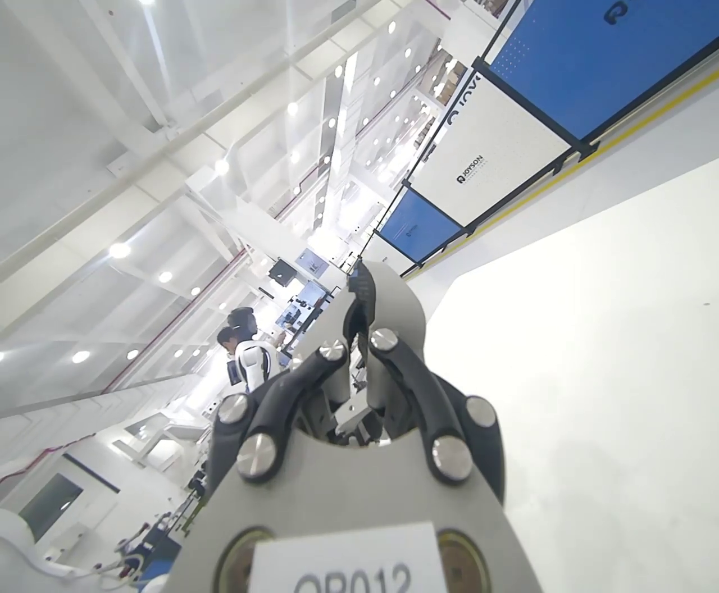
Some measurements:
Operator: Which one's nearer, the spot at column 89, row 63 or the spot at column 461, row 114? Return JSON.
Robot: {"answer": "spot at column 461, row 114"}
Operator: Say which is nearer to the lens: the spot at column 216, row 457 or the spot at column 415, row 139. Return JSON.
Robot: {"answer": "spot at column 216, row 457"}
Operator: Estimate the distance between the camera and the spot at column 117, row 488. Use m. Round it. Return JSON.
Robot: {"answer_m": 4.3}
Operator: what is distance of the spot at column 124, row 41 to the camera
Use m. Round it. Return JSON.
Robot: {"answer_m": 2.8}
